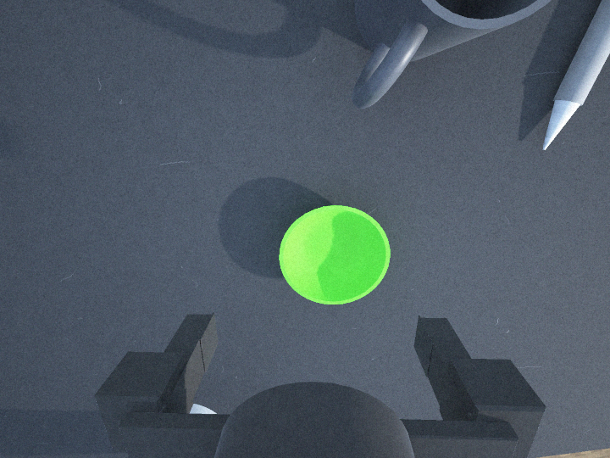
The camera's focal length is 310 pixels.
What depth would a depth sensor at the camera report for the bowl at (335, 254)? 25.6 centimetres
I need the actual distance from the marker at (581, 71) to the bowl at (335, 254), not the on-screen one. 19.8 centimetres
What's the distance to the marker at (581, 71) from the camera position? 19.5 centimetres
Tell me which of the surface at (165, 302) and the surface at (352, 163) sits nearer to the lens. the surface at (352, 163)
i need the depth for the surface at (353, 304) 27.9 centimetres
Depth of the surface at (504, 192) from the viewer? 23.9 centimetres
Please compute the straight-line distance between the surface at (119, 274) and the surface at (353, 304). 20.5 centimetres
